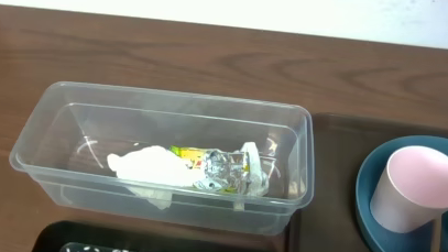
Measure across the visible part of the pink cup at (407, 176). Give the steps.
Actual size ≈ 7.4 cm
Endpoints: (393, 153), (433, 218)
Apparent size = √((433 - 393)² + (218 - 153)²) = 76 px
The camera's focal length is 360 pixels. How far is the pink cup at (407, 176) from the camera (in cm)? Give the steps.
Distance from the camera = focal length × actual size / apparent size = 360 × 7.4 / 76 = 35.1 cm
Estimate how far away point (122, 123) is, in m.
0.478
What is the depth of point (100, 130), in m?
0.494
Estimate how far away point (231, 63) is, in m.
0.602
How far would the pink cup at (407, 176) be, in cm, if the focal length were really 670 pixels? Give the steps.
Distance from the camera = focal length × actual size / apparent size = 670 × 7.4 / 76 = 65.2 cm
